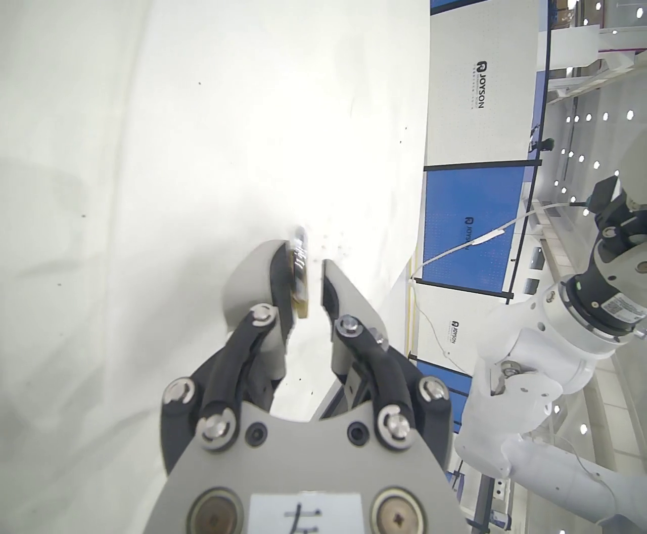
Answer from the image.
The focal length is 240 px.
Point x=275, y=323 or point x=470, y=13: which one is farther away from the camera? -> point x=470, y=13
Roughly how far is point x=470, y=13 from point x=139, y=259 in the actual scene? -> 125.9 inches
What's the camera's distance to point x=503, y=293? -> 112.7 inches
So how far away from us is point x=224, y=9 in this picture? -> 4.2 inches
